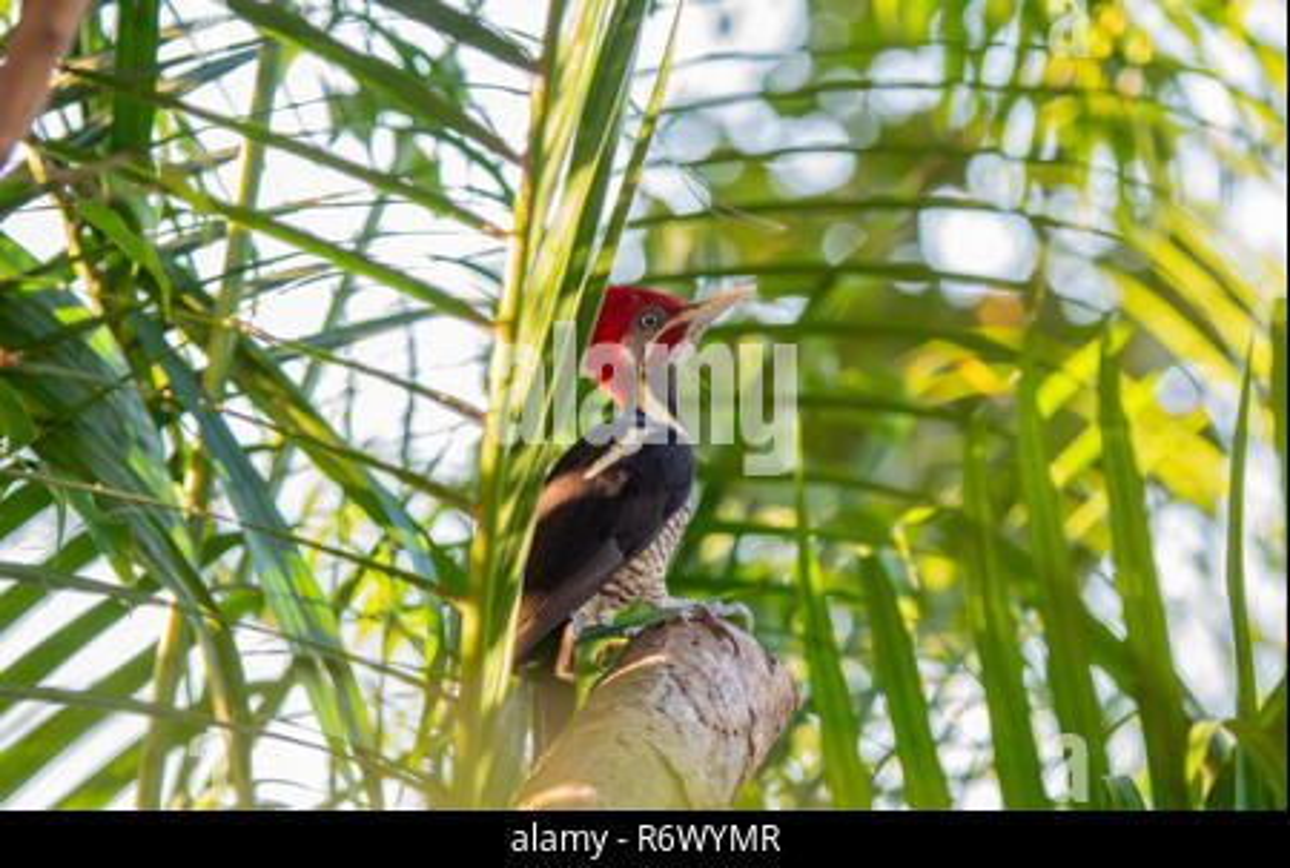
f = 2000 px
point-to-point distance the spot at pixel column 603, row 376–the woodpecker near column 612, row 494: 19.2 cm.
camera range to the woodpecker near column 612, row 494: 109.4 cm.
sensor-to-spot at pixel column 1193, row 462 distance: 107.6 cm.
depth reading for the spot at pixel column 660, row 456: 112.2 cm.
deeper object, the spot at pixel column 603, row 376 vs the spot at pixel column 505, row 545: The spot at pixel column 603, row 376.
